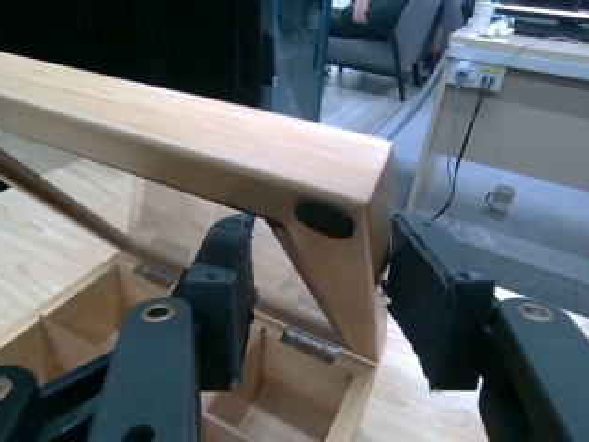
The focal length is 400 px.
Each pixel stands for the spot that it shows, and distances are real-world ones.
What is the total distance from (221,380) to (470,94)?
1.581 m

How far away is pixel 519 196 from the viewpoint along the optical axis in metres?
2.031

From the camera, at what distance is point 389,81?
12.244 feet

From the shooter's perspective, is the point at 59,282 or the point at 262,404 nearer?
the point at 262,404

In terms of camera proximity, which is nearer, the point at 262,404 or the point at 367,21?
the point at 262,404

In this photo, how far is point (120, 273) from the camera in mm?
331

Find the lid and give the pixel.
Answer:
(177, 139)

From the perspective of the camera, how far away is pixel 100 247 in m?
0.456

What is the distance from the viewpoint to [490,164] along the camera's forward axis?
154.2 centimetres

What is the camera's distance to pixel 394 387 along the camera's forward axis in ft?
1.084

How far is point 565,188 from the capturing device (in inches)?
83.45

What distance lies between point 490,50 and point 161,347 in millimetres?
1548

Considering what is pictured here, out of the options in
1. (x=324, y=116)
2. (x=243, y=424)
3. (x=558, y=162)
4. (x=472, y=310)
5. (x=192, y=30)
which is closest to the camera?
(x=472, y=310)

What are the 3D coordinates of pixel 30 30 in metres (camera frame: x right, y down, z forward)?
(-0.685, -0.494, 1.020)

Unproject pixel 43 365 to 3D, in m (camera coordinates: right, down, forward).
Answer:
(-0.182, 0.105, 0.284)

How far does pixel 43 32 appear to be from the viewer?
1.051m

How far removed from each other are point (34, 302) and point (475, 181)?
214.5cm

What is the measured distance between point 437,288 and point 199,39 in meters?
1.395
